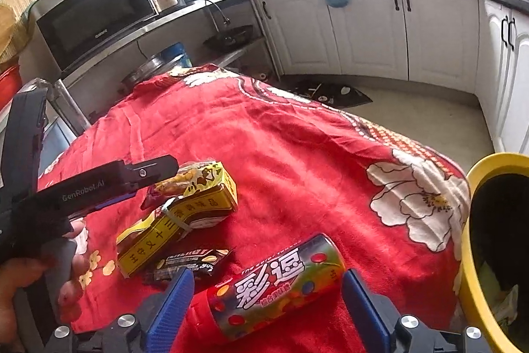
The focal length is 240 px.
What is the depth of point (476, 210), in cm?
19.9
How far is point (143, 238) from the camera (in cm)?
17.3
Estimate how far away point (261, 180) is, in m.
0.200
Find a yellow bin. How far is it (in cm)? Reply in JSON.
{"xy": [468, 274], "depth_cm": 14.7}
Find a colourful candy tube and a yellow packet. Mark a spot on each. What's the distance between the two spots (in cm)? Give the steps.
Colourful candy tube: at (274, 289), depth ≈ 11.9 cm
Yellow packet: at (187, 214), depth ≈ 17.7 cm
Offset in the image plane ≈ 7.4 cm
Depth offset = 17.7 - 11.9 = 5.8 cm
Straight-line distance = sqrt(offset in the image plane^2 + depth offset^2) = sqrt(7.4^2 + 5.8^2) = 9.4 cm
